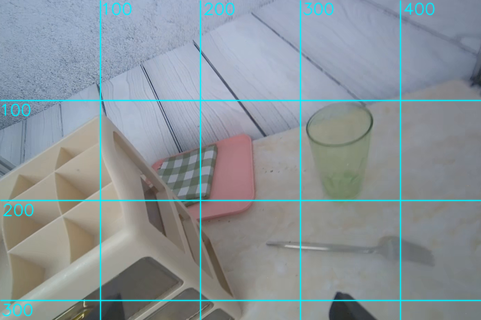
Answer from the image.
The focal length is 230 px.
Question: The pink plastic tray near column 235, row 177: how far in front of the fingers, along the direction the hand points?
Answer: about 37.1 centimeters

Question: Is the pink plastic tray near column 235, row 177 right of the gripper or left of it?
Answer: right

